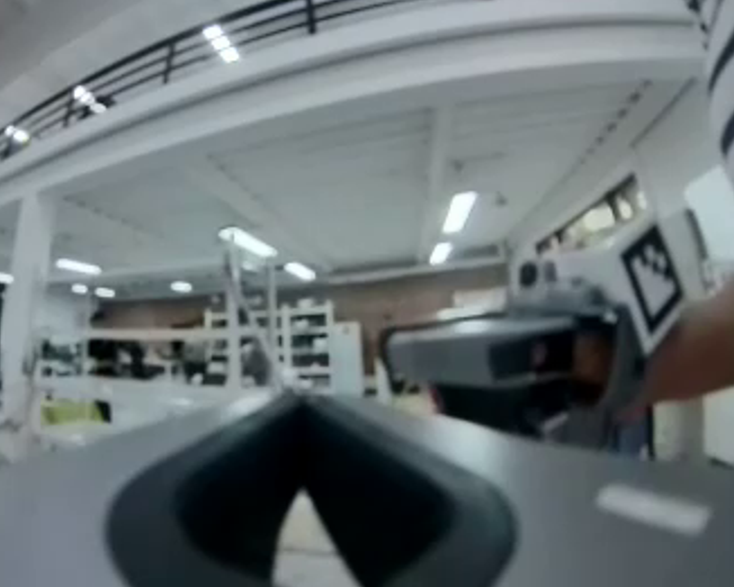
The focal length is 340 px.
- camera-to-point at x=361, y=102 distance: 5.6 feet
- Euclidean the point at x=224, y=75–the point at x=48, y=75: 18.0 feet
- distance camera to the point at x=48, y=75: 11.4 feet
- depth order the point at x=422, y=304 vs the point at x=516, y=178 - farther: the point at x=422, y=304
